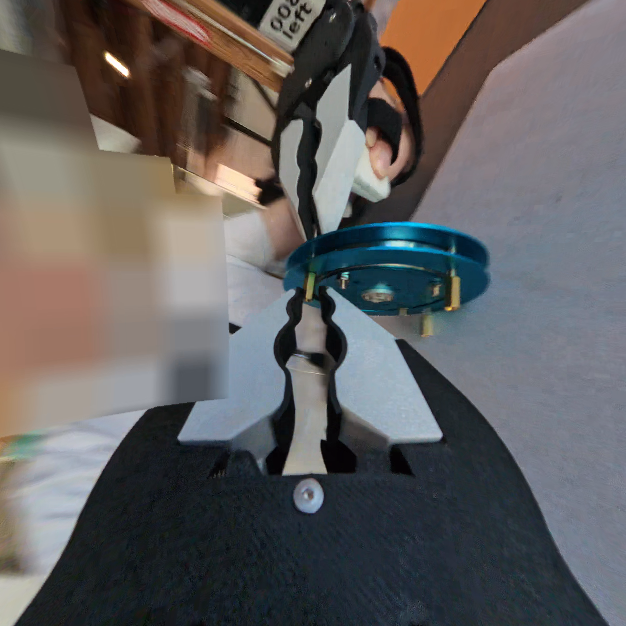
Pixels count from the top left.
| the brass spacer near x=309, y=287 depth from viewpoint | 6in. |
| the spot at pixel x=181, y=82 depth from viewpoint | 162in. |
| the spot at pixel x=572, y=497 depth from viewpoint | 4in. |
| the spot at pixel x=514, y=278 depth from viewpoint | 6in. |
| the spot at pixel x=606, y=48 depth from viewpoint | 6in. |
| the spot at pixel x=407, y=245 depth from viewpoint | 5in. |
